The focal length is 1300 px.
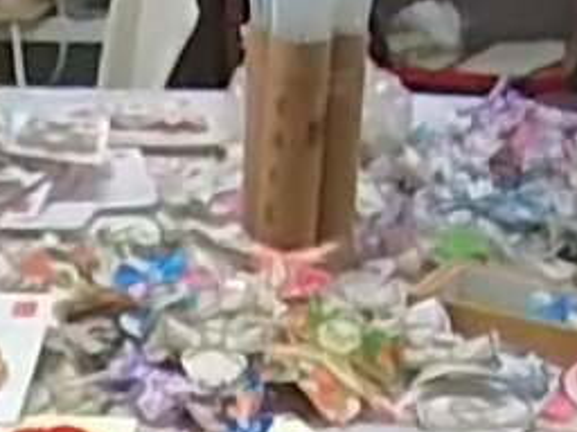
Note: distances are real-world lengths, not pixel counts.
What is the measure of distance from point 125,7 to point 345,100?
56.65 inches

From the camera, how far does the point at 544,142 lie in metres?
1.643

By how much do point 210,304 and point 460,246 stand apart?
33.9cm

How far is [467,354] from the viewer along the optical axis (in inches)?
41.71

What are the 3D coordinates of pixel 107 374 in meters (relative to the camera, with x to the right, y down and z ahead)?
(-0.140, 0.123, 1.000)

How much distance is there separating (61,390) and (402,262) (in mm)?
430

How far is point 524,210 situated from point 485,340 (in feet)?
1.300

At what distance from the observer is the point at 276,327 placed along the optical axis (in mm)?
1044

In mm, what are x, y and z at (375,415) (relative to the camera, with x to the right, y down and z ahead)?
(65, 150, 972)

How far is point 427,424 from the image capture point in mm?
982

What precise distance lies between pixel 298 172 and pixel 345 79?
0.100m

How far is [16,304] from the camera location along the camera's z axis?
1.031 meters

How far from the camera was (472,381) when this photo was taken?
1033 mm

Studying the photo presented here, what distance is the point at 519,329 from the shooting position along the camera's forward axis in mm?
1121

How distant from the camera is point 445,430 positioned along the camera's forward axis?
96.7 centimetres

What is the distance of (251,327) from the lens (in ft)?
3.473

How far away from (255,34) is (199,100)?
27.75 inches

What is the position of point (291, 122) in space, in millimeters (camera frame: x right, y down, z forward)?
(3, -87, 1230)
